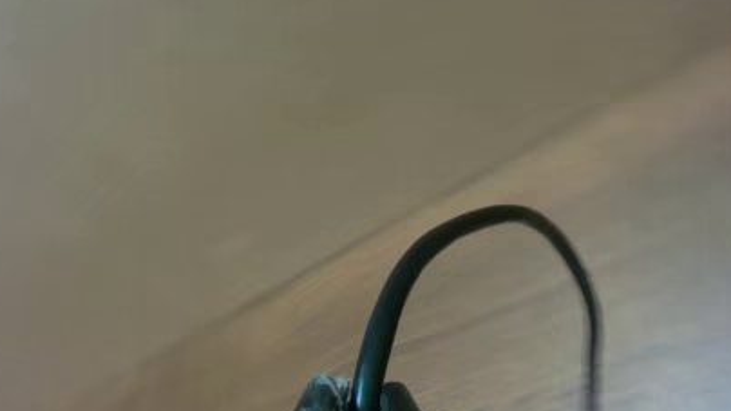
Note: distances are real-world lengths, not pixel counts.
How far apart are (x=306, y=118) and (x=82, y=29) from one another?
0.724 ft

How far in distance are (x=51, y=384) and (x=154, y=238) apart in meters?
0.491

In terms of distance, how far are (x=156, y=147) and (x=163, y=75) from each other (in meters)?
0.098

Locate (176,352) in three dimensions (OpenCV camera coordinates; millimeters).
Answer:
(-294, 228, 921)

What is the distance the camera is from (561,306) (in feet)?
1.771

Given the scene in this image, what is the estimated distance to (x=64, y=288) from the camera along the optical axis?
2.693 feet

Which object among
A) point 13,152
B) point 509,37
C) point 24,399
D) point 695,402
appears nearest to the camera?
point 695,402

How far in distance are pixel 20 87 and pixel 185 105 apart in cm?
15.4

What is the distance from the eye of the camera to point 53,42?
530mm

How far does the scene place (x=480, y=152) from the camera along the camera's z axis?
2.150ft

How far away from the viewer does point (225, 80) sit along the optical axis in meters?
0.568

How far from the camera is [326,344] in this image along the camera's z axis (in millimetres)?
717

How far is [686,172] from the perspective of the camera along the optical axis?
1.711 ft

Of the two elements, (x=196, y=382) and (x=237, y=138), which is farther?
(x=196, y=382)

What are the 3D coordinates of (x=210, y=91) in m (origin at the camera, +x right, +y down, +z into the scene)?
(-0.152, -0.112, 0.576)

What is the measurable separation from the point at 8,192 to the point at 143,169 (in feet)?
0.543

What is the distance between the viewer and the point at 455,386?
0.573 m

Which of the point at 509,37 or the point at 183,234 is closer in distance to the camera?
the point at 509,37

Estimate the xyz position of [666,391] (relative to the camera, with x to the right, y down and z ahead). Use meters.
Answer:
(0.233, 0.144, 0.451)

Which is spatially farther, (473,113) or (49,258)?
(49,258)

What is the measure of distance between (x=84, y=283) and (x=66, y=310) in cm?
8.3

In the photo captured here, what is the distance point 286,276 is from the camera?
0.818 meters

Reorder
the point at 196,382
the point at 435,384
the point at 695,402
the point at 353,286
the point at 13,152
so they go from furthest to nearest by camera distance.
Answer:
1. the point at 196,382
2. the point at 353,286
3. the point at 13,152
4. the point at 435,384
5. the point at 695,402
